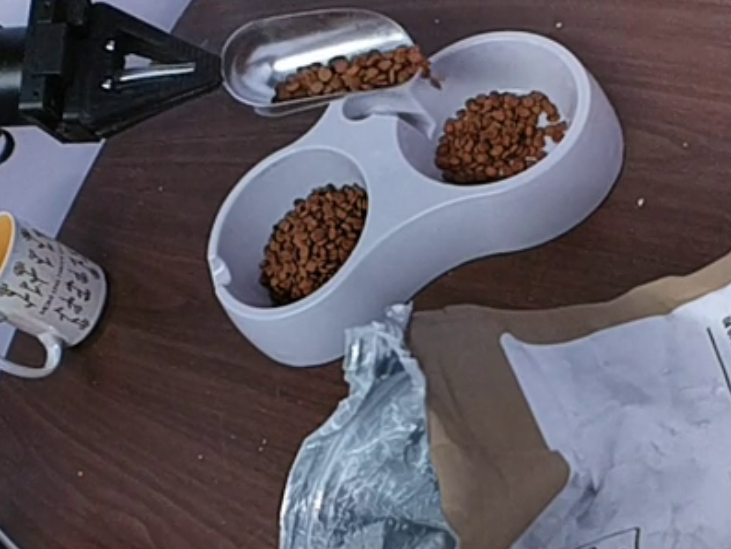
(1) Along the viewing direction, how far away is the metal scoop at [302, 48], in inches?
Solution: 13.9 inches
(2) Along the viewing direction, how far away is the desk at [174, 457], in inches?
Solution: 17.6 inches
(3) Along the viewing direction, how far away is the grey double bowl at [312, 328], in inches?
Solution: 15.5 inches
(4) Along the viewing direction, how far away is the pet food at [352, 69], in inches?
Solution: 13.9 inches
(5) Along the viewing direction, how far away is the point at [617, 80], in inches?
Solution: 16.1 inches
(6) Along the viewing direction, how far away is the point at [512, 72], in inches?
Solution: 16.5 inches
